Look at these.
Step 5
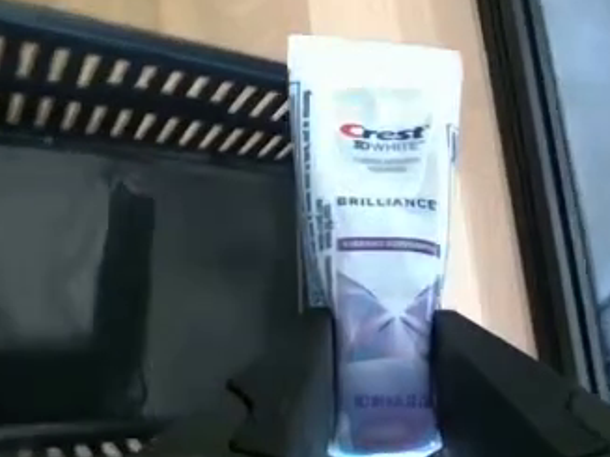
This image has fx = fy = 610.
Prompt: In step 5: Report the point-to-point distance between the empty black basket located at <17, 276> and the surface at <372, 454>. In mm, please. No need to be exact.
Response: 122

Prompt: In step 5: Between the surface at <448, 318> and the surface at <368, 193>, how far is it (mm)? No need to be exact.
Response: 26

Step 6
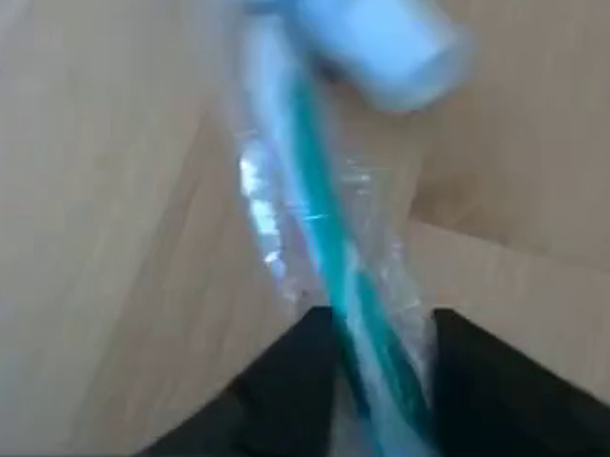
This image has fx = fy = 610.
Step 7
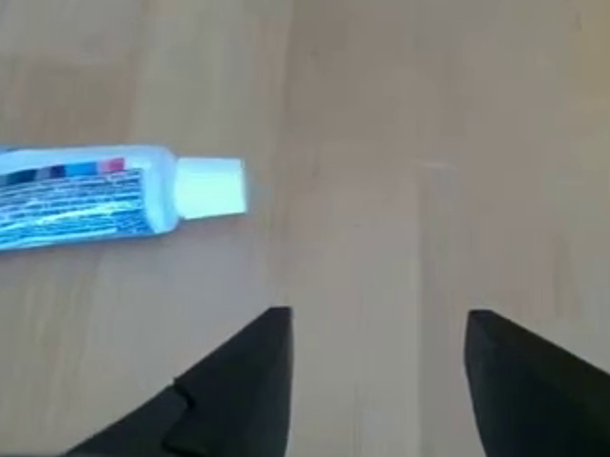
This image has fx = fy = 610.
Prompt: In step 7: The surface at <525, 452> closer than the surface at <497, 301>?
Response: Yes

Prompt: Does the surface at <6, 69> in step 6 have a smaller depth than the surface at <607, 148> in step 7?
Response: Yes

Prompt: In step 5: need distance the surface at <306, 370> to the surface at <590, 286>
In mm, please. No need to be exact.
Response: 239

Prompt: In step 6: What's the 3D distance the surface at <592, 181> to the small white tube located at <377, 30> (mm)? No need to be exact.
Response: 51

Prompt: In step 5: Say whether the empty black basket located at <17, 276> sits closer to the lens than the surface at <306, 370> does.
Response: No

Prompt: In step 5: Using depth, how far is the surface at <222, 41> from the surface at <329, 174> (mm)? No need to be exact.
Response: 143

